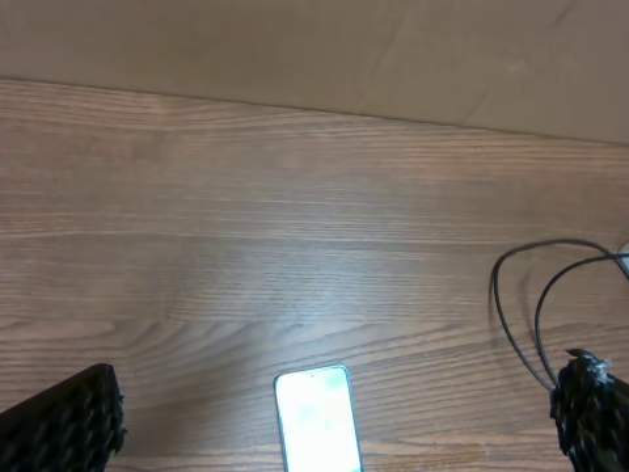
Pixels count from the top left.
What's the as-the-crow-flies distance from pixel (405, 314) to pixel (505, 144)? Answer in millimetres. Roughly is fine. Just the number.
Answer:
276
what depth is pixel (252, 125) at
Answer in millimetres. Roughly is fine. Just the number.
Answer:
504
What is the distance between the camera and pixel (443, 130)? Answer in millimetres. Roughly is fine. Just the number.
Answer:
554
What is the depth separation between pixel (67, 33) and pixel (505, 144), the farther of the two? Answer in millimetres. Roughly is fine. Just the number.
Answer:
164
What's the depth to pixel (336, 329)? Answer in millimetres. Roughly is fine. Just the number.
Answer:
460
Pixel (67, 33) and pixel (336, 329): distance? Answer in millimetres. Roughly is fine. Just the number.
Answer:
392
What's the camera depth reading for pixel (215, 340)? Answer in millimetres. Roughly is fine. Just the number.
Answer:
434
